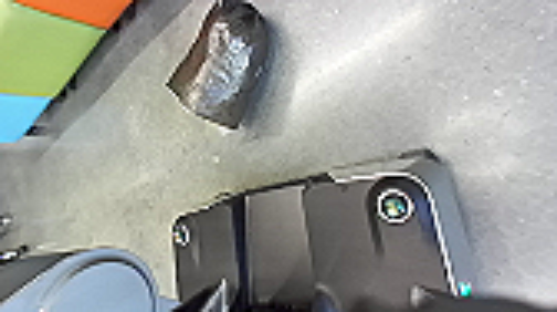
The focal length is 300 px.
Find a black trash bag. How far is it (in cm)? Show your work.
Position in the image: (230, 71)
Edges: (194, 45), (256, 76)
Size in pixels = sqrt((256 - 194)^2 + (76 - 45)^2) = 69 px
Physical size ≈ 19.1 cm
Distance = focal length * physical size / size in pixels = 300 * 19.1 / 69 = 83.0 cm
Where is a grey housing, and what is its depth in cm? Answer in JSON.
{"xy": [94, 283], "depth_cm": 30.4}
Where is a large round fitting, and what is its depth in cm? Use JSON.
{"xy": [392, 207], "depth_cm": 47.8}
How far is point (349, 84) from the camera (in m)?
0.81
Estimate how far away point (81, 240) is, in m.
1.70
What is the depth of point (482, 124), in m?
0.66
